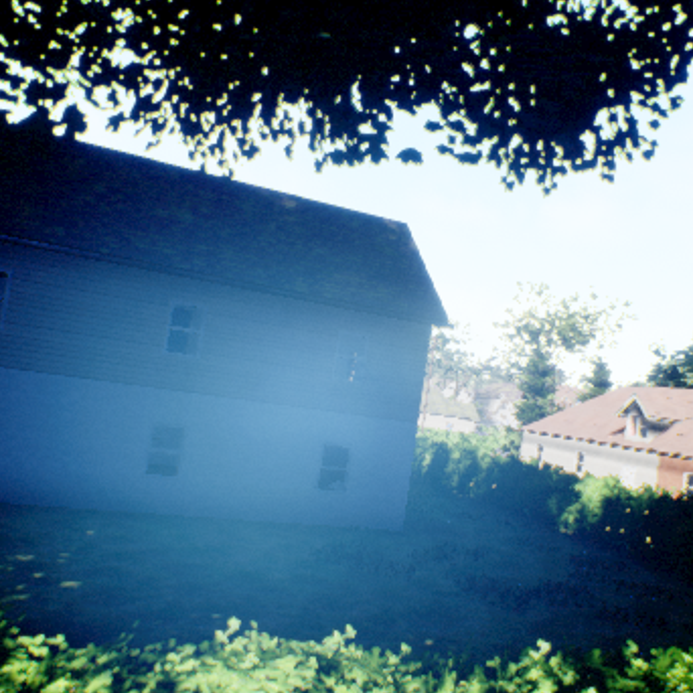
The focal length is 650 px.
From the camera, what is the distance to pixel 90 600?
36.9 feet

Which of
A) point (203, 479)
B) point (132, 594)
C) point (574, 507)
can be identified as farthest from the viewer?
point (574, 507)

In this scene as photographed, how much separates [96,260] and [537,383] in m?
42.8

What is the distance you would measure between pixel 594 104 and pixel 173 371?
13406 mm

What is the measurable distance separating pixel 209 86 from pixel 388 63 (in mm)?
6089

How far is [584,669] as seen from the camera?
5030mm

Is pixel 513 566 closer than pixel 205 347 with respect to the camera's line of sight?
Yes

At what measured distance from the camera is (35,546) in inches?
554

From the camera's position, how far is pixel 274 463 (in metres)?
19.7

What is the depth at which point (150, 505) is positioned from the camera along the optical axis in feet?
61.2

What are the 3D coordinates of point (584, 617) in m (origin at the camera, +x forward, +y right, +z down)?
(13.75, 5.27, 5.97)

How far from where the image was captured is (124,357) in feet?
60.9

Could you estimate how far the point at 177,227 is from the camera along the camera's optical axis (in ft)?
67.4

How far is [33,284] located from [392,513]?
40.4 feet

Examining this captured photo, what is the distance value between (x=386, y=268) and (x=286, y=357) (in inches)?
210

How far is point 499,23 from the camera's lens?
795 centimetres

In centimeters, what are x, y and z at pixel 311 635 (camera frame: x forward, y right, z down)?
(1084, -57, 487)

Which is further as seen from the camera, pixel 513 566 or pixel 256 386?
pixel 256 386

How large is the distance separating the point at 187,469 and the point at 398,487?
6.58m

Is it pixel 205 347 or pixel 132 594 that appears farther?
pixel 205 347

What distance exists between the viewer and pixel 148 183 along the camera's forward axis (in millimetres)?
22364

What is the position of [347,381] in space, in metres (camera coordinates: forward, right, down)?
(20.37, 0.08, 1.13)

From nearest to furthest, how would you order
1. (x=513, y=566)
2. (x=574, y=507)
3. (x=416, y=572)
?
(x=416, y=572) → (x=513, y=566) → (x=574, y=507)
